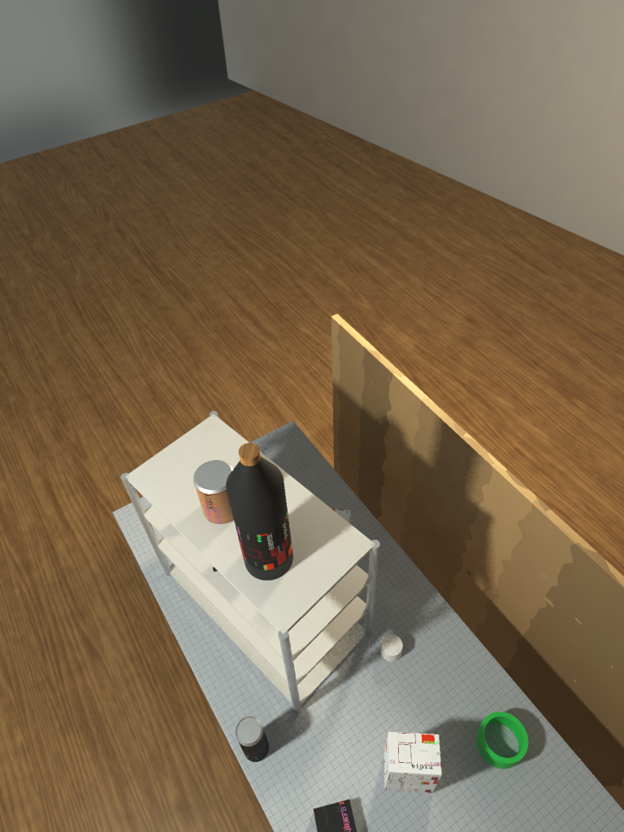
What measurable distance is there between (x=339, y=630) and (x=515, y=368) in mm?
1956

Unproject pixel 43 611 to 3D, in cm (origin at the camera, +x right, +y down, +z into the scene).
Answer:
(-95.2, 69.3, 216.8)

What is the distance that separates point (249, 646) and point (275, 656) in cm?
17.1

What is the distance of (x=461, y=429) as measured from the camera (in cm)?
139.7

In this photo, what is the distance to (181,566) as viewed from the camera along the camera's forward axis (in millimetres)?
1392

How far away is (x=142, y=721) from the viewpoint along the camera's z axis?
6.282 ft

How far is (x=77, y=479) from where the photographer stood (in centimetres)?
254.6

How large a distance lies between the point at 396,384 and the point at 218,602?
669mm

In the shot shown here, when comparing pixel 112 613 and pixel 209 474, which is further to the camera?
pixel 112 613

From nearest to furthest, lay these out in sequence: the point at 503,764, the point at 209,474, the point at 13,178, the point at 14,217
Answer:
the point at 209,474, the point at 503,764, the point at 14,217, the point at 13,178

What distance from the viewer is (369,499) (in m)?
2.04

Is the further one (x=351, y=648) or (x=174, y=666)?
(x=174, y=666)

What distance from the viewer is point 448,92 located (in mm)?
3760

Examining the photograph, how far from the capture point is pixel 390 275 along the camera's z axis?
3402mm

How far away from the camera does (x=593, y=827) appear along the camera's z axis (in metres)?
1.16

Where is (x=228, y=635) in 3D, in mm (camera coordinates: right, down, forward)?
(-193, 511, 1421)

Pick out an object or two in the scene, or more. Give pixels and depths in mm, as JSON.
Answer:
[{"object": "cylinder", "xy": [391, 647], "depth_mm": 1357}]

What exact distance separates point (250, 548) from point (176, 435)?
5.810 ft
